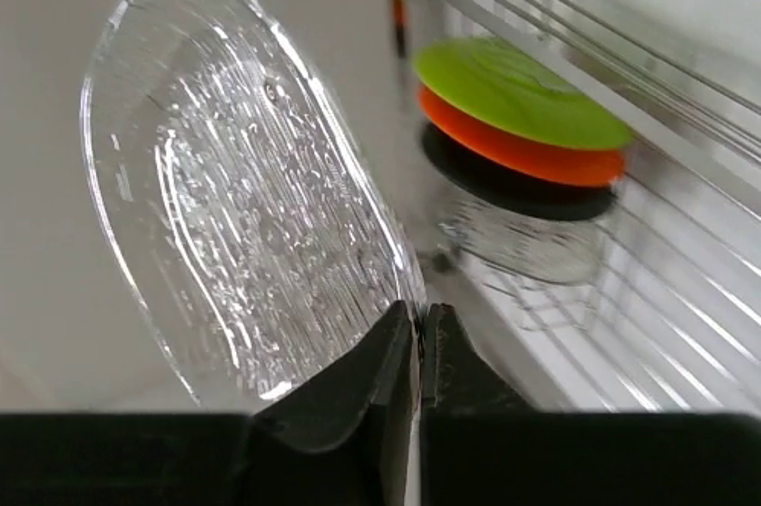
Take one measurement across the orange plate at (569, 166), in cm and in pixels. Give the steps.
True size ≈ 12.6 cm
Edge pixels: (426, 114), (616, 177)
Size in the image = √((616 − 426)² + (177 − 114)²) = 200 px
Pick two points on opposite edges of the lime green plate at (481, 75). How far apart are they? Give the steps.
True size ≈ 12.2 cm
Edge pixels: (433, 46), (604, 149)
Size in the image = √((604 − 433)² + (149 − 46)²) = 200 px
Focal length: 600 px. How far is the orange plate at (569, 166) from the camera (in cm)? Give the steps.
Distance = focal length × true size ÷ size in the image = 600 × 12.6 ÷ 200 = 37.8 cm
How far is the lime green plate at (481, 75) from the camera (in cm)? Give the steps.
Distance = focal length × true size ÷ size in the image = 600 × 12.2 ÷ 200 = 36.6 cm
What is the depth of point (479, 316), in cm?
82.0
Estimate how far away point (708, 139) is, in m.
0.371
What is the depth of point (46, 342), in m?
0.634
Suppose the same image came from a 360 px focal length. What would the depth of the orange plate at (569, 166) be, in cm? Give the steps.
Distance = focal length × true size ÷ size in the image = 360 × 12.6 ÷ 200 = 22.7 cm
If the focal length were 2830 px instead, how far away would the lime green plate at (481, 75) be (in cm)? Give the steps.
Distance = focal length × true size ÷ size in the image = 2830 × 12.2 ÷ 200 = 172.6 cm
